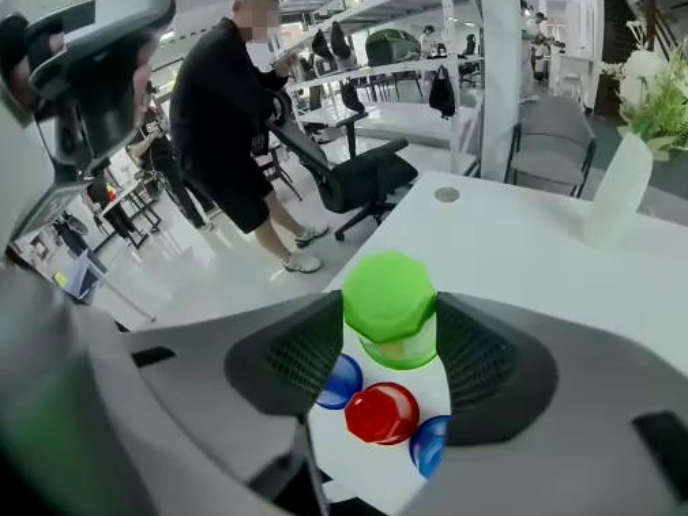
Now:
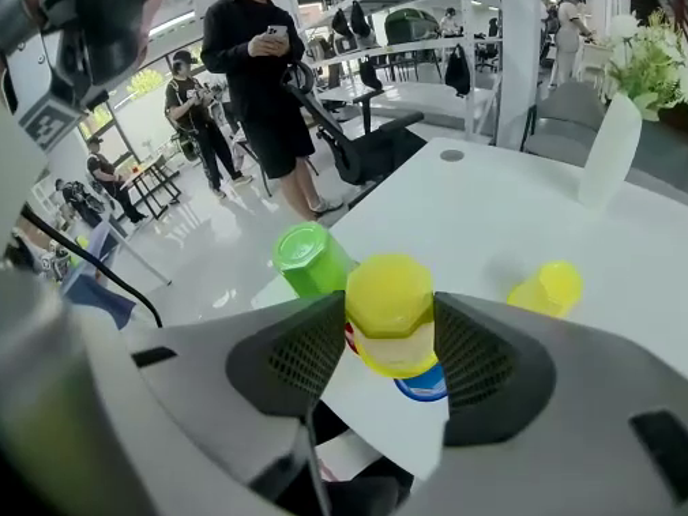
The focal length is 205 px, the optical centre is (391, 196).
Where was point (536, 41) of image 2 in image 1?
[518, 59]
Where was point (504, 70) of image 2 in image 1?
[487, 88]
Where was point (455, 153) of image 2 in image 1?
[450, 191]
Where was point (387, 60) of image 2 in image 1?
[368, 80]
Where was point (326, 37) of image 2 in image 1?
[306, 57]
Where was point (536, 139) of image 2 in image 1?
[522, 156]
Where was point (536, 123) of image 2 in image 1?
[521, 140]
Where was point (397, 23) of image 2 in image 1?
[378, 45]
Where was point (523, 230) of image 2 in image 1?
[532, 283]
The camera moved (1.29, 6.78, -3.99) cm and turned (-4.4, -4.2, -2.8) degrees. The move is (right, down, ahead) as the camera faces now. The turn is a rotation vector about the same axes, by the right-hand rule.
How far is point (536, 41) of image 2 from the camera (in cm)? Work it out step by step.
Same point in image 1: (518, 59)
Lens distortion: too large to triangulate
Depth ~ 98.2 cm
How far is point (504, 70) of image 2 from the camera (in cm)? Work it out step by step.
Same point in image 1: (487, 88)
Lens distortion: too large to triangulate
Depth ~ 120.7 cm
